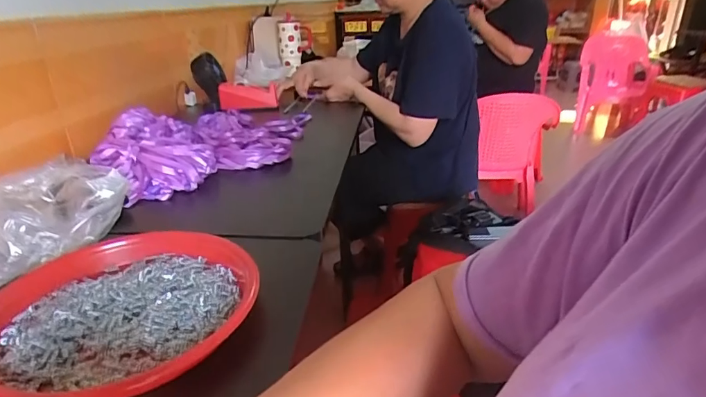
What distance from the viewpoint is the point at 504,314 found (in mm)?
304

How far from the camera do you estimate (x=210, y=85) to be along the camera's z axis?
1172 millimetres

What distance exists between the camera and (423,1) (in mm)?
1297

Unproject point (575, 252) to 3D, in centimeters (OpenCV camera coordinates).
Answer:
(12.6, 3.1, 25.7)

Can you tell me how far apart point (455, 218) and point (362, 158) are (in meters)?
0.464

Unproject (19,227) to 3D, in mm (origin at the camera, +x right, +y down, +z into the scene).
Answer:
(-335, 30, 453)

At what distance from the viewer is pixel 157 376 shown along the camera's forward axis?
339 millimetres

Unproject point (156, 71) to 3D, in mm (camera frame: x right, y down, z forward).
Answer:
(-480, -311, 1102)

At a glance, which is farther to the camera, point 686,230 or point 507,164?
point 507,164

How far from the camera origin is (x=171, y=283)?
0.457m

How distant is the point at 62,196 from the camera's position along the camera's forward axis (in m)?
0.565

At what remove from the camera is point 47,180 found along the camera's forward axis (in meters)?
0.524

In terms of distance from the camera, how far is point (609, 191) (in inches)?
9.75

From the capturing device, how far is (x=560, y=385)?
21.6 cm

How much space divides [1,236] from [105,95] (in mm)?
805

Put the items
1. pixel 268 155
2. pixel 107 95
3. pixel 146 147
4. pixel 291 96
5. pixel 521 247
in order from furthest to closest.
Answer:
pixel 291 96 → pixel 107 95 → pixel 268 155 → pixel 146 147 → pixel 521 247

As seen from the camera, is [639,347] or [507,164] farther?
[507,164]

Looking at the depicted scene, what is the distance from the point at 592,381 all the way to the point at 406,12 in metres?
1.193

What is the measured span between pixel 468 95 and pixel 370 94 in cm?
27.8

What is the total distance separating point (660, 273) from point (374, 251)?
1.487 metres

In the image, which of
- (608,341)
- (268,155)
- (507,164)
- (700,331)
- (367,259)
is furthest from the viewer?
(507,164)

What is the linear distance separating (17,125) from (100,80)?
0.433 metres

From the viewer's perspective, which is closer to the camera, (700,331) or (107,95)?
(700,331)
